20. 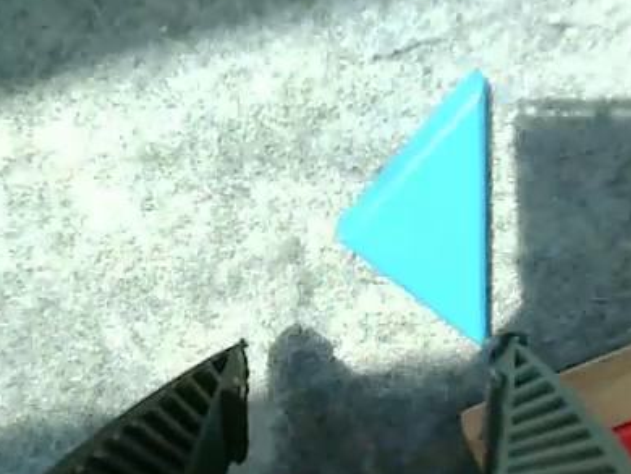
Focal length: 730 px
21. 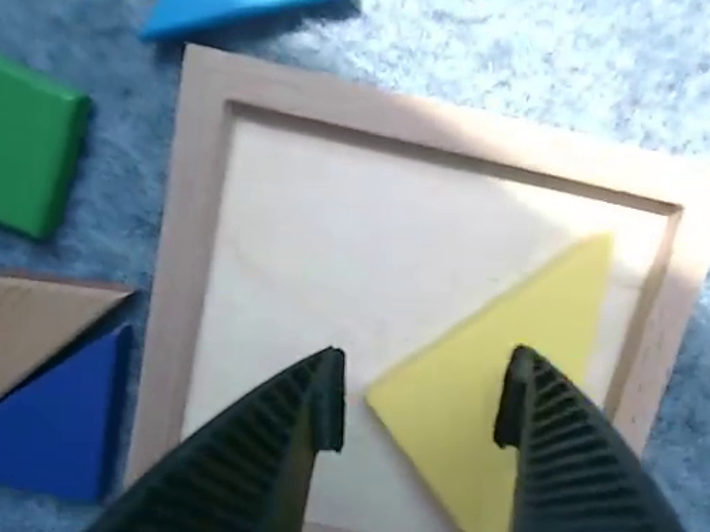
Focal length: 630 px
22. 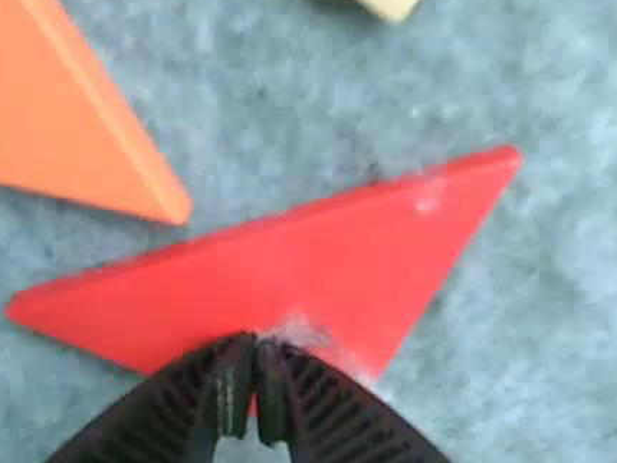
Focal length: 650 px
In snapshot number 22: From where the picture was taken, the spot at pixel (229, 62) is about 10.5 centimeters away.
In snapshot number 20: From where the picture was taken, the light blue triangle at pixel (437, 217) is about 12.5 centimeters away.
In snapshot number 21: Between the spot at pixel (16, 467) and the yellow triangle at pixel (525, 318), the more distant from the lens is the spot at pixel (16, 467).
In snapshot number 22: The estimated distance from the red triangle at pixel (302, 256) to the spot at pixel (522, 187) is 4.0 centimeters.
